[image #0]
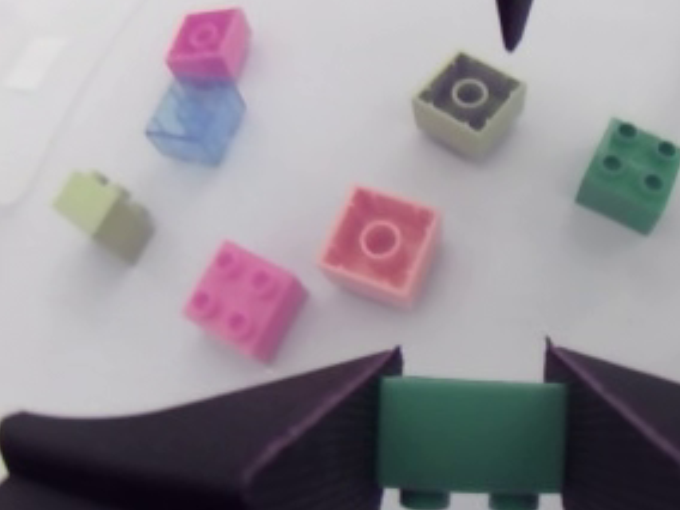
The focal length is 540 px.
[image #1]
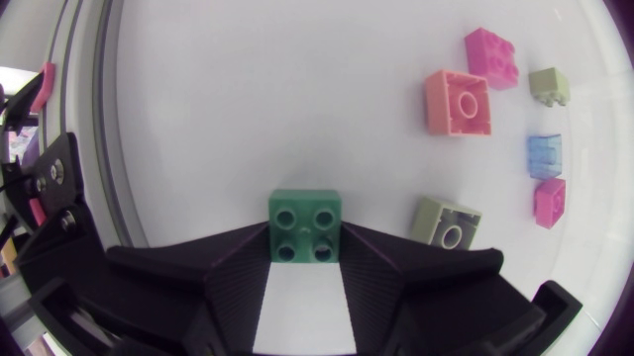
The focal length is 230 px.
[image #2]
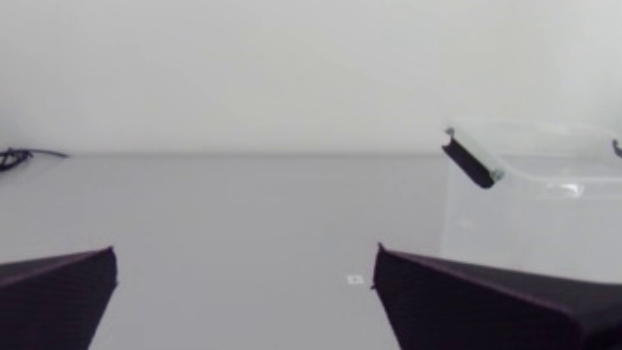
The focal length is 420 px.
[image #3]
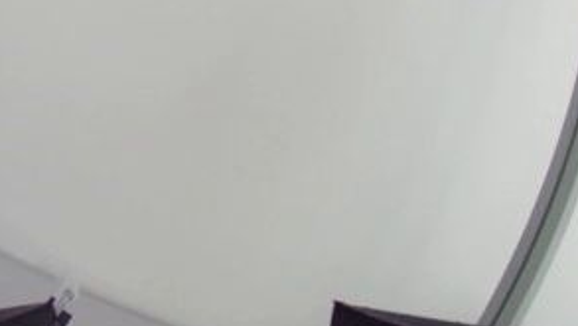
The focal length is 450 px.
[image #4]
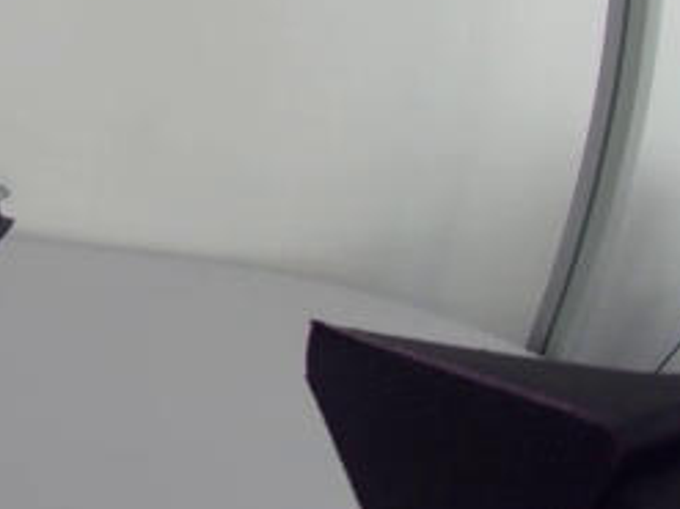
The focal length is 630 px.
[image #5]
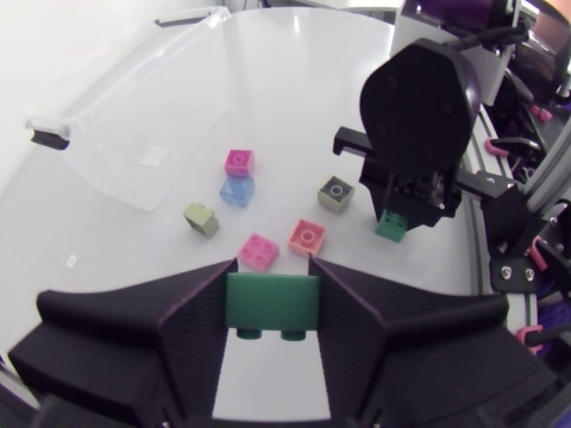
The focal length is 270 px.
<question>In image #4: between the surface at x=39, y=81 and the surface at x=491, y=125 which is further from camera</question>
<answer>surface at x=491, y=125</answer>
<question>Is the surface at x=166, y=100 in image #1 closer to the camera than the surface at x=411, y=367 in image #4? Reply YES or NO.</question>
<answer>NO</answer>
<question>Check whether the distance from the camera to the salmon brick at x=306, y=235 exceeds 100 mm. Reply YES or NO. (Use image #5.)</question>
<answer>YES</answer>
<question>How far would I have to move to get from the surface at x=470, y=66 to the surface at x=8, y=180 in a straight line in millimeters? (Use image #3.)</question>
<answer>880</answer>
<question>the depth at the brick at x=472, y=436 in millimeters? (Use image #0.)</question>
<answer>88</answer>
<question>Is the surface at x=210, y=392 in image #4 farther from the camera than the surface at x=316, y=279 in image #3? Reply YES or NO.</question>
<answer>NO</answer>
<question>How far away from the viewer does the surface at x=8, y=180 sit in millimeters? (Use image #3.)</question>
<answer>652</answer>
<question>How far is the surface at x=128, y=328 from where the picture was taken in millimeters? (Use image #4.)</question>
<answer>570</answer>
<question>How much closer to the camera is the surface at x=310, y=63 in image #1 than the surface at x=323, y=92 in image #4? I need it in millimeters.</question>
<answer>674</answer>
